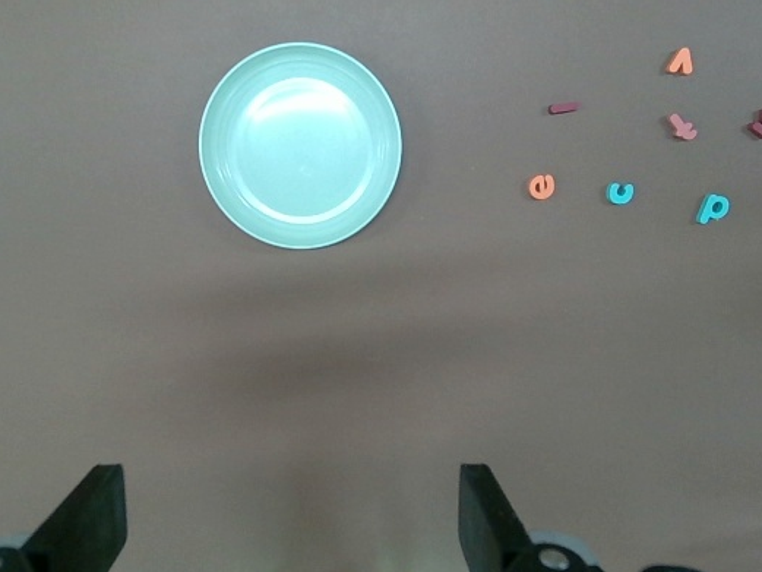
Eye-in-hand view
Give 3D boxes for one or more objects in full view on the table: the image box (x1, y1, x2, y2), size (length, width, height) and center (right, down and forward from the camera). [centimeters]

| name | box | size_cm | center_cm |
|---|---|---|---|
| blue plate | [199, 42, 402, 249] | [19.3, 19.2, 2.1] | [-7.9, -13.6, 55.7] |

